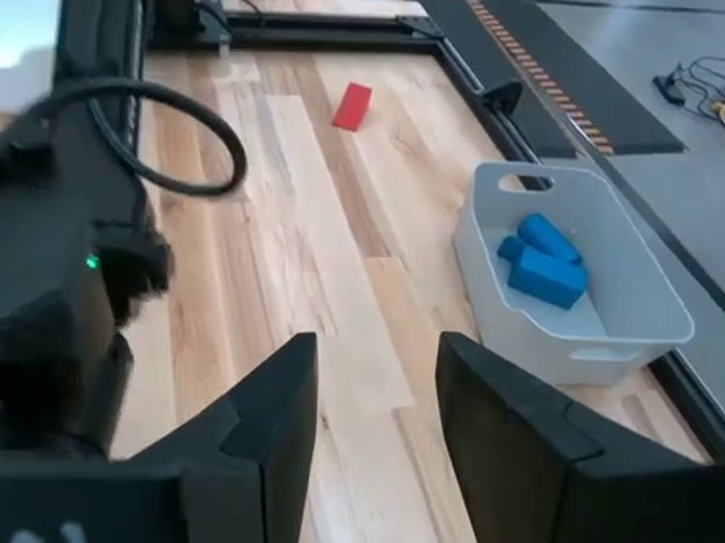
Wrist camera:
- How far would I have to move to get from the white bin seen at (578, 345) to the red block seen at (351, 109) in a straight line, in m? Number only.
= 0.383
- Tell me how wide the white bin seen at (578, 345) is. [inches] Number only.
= 6.5
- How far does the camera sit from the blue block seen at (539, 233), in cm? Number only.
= 50.7
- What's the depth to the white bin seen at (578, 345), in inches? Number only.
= 14.6
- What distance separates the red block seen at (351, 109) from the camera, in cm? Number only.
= 62.7
